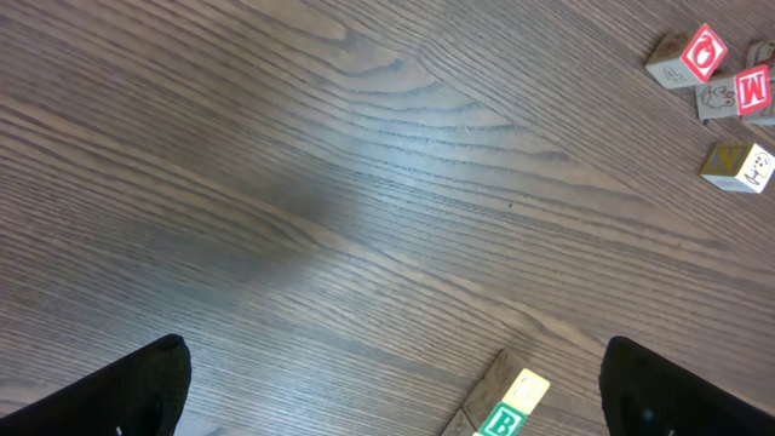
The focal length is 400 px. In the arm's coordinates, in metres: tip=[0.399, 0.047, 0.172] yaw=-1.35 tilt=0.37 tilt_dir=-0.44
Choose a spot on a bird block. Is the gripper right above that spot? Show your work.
Bird block: at (733, 96)
Going straight down, the gripper lands at: (327, 225)
Error right in the image ~ 0.297 m
Error up in the image ~ 0.093 m
Image right, in the arm's axes = (cos(yaw), sin(yaw)) = (cos(-1.35), sin(-1.35)) = (0.219, -0.976)
Image up, in the arm's axes = (-sin(yaw), cos(yaw)) = (0.976, 0.219)
Move = error right * image right + error up * image up = 0.297 * (0.219, -0.976) + 0.093 * (0.976, 0.219) = (0.156, -0.270) m
Goal = tip + move = (0.399, 0.047) + (0.156, -0.270) = (0.555, -0.223) m
Distance to move = sqrt(0.156**2 + (-0.270)**2) = 0.312 m
Lined up (within 0.02 m)? 0.312 >= 0.02, so no
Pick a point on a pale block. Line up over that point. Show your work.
Pale block: at (526, 393)
Going straight down, the gripper lands at: (327, 225)
Error right in the image ~ 0.143 m
Error up in the image ~ -0.126 m
Image right, in the arm's axes = (cos(yaw), sin(yaw)) = (cos(-1.35), sin(-1.35)) = (0.219, -0.976)
Image up, in the arm's axes = (-sin(yaw), cos(yaw)) = (0.976, 0.219)
Move = error right * image right + error up * image up = 0.143 * (0.219, -0.976) + (-0.126) * (0.976, 0.219) = (-0.092, -0.167) m
Goal = tip + move = (0.399, 0.047) + (-0.092, -0.167) = (0.307, -0.120) m
Distance to move = sqrt((-0.092)**2 + (-0.167)**2) = 0.191 m
Lined up already (within 0.02 m)? 0.191 >= 0.02, so no
